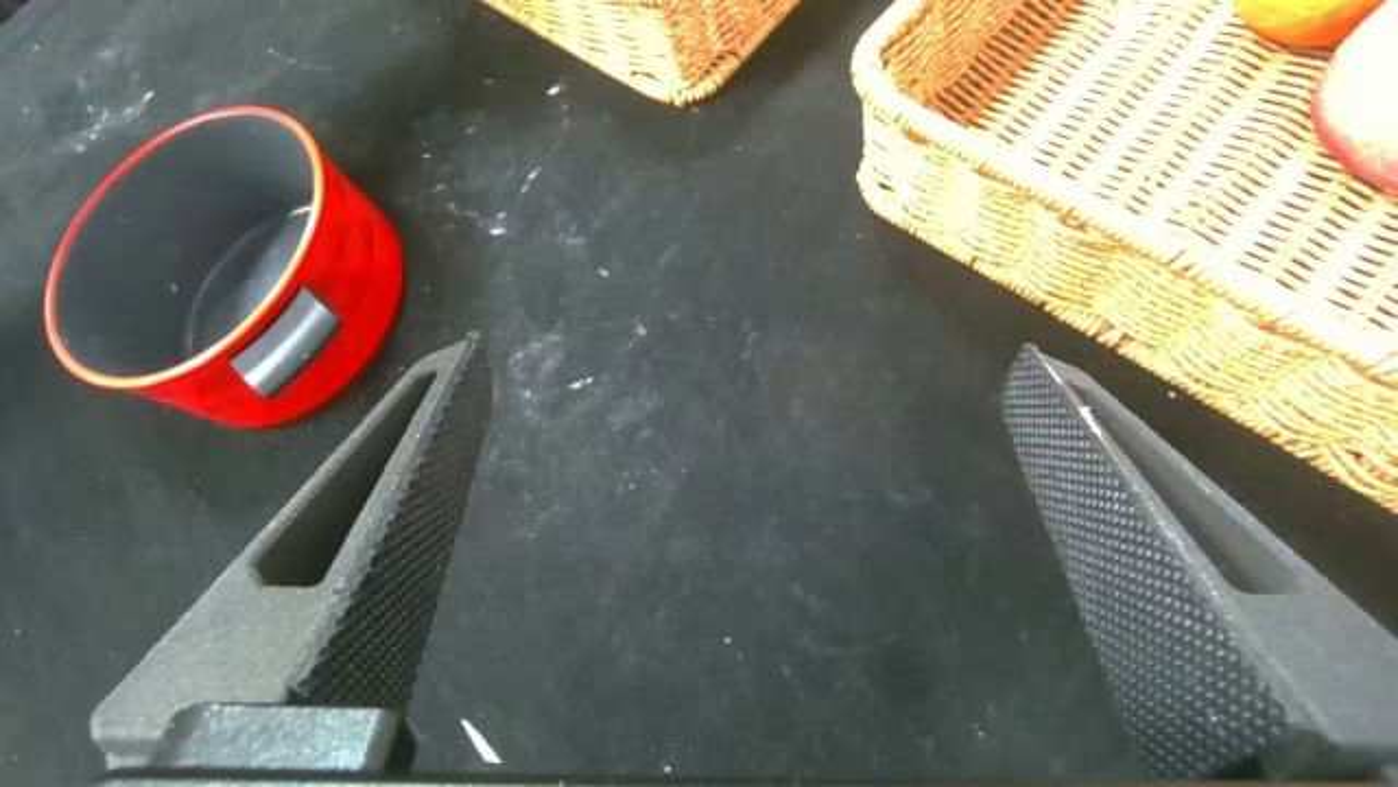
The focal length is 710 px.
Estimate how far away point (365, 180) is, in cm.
39.9
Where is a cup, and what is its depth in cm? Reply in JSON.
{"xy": [226, 291], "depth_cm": 39.6}
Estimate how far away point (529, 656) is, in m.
0.281
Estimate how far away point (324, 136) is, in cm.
42.1
